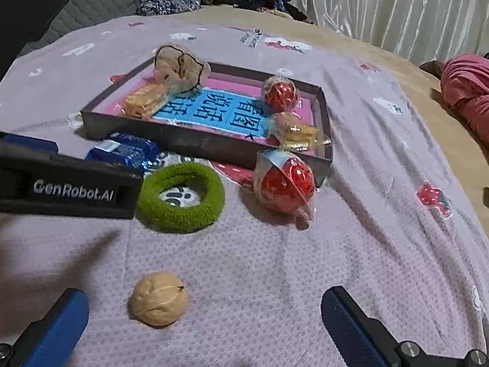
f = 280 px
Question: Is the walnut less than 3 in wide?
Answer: yep

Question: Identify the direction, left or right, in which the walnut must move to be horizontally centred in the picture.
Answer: right

